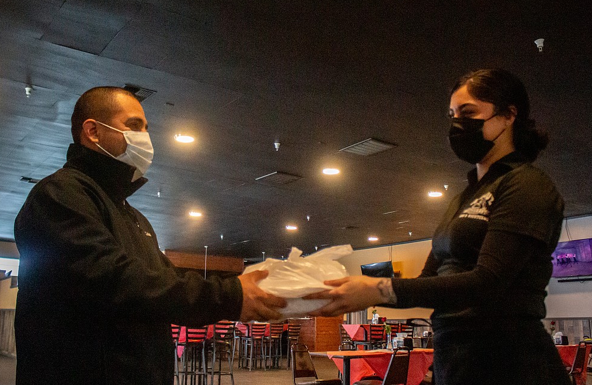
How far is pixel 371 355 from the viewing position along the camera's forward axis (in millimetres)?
4875

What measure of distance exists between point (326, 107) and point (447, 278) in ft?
14.7

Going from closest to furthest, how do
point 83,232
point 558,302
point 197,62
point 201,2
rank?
point 83,232 → point 201,2 → point 197,62 → point 558,302

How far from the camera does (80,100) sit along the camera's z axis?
1.57 meters

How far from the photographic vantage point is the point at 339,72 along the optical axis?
186 inches

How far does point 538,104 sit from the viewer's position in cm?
539

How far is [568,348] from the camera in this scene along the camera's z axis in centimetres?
689

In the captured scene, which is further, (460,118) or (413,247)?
(413,247)

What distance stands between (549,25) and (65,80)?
406 centimetres

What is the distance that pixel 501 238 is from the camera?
114cm

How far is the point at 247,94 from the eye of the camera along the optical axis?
5.21 metres

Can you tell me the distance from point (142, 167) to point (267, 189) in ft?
24.0

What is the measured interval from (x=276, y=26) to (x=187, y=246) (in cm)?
1216

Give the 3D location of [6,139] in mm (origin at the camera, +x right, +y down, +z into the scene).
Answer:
(-3565, -654, 6659)

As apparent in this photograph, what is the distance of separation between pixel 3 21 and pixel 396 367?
4.22 m

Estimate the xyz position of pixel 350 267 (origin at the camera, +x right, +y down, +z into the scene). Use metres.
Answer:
(1.61, 2.25, 16.34)

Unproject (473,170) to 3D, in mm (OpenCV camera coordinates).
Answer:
(491, -61, 1524)

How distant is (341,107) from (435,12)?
70.1 inches

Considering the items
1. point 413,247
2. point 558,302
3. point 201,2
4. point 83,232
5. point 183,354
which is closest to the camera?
point 83,232

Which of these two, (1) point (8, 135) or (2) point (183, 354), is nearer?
(1) point (8, 135)

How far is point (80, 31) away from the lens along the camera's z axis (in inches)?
162

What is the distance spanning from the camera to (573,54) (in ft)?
14.4

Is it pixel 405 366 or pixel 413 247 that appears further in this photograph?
pixel 413 247
